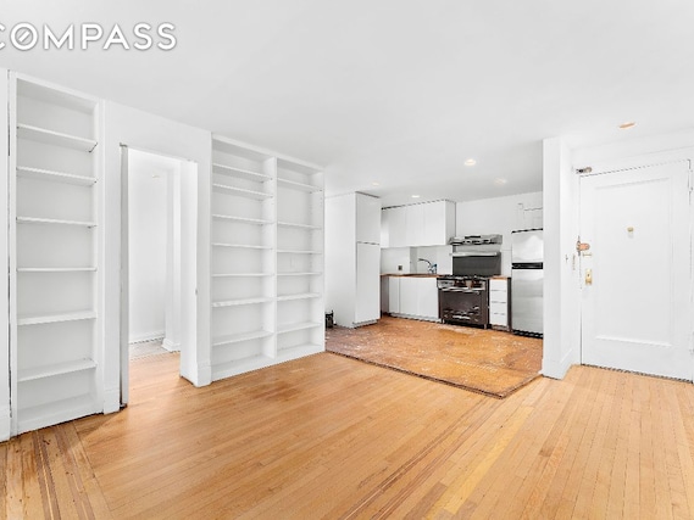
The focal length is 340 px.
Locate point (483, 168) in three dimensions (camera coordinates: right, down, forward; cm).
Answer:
(184, -123, 458)

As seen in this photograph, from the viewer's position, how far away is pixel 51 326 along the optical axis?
102 inches

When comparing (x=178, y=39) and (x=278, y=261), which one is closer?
(x=178, y=39)

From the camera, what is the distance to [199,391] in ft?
10.2

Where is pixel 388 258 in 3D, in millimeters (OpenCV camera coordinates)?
(982, -29, 8061)

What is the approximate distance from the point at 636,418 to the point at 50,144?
490 centimetres

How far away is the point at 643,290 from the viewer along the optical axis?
137 inches

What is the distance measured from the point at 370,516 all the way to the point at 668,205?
13.0 ft

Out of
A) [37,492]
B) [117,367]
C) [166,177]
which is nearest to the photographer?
[37,492]

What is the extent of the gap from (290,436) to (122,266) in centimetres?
193

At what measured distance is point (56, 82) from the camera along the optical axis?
7.97 feet

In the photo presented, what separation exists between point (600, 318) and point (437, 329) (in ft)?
8.41

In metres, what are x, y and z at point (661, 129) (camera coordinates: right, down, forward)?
(2.97, -1.23, 3.21)

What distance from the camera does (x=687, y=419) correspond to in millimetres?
2513

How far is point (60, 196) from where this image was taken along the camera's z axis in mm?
2648

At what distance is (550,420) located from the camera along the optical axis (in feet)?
8.26

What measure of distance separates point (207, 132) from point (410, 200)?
14.4 ft

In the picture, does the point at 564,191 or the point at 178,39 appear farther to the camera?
the point at 564,191

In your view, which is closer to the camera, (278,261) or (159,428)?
(159,428)

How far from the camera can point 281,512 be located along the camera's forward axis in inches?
63.1

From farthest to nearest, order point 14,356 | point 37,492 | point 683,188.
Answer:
point 683,188 > point 14,356 > point 37,492

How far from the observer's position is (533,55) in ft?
6.74

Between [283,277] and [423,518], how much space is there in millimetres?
3250
